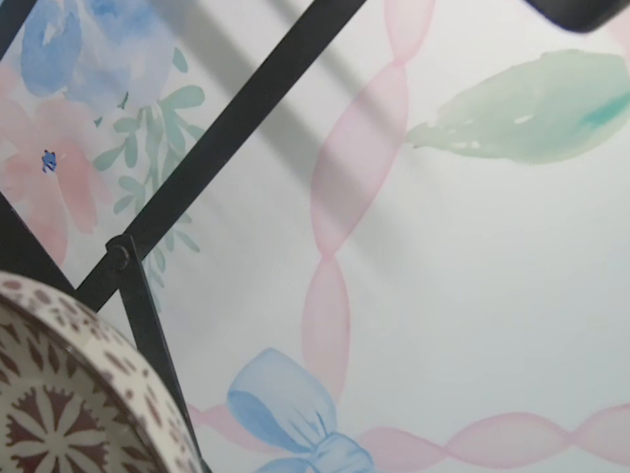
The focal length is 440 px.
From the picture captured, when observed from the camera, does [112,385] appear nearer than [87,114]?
Yes

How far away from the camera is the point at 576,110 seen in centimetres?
24.1

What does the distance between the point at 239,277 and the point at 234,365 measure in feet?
0.165

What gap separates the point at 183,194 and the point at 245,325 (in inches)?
4.71

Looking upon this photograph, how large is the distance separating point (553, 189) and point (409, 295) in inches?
3.08

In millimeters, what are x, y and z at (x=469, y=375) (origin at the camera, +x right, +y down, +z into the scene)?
(76, 68, 251)

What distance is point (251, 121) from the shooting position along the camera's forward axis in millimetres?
151

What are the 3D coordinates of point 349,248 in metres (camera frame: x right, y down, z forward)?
(0.016, 0.007, 0.249)

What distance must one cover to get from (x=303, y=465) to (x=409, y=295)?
0.364ft

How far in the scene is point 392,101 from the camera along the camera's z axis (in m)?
0.243

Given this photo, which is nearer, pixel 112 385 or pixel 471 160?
pixel 112 385

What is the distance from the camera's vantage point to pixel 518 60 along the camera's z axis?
24.0 cm

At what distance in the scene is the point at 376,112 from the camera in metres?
0.244

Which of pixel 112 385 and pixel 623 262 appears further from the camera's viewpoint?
pixel 623 262

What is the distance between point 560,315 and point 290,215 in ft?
0.451

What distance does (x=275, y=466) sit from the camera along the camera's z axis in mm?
259

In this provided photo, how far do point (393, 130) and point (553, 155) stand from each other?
7.2cm

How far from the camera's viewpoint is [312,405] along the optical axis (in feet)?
0.839

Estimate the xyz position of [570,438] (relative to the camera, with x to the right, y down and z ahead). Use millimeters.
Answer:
(121, 94, 250)

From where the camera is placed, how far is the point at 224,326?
25.6 centimetres

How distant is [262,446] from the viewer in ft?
0.849
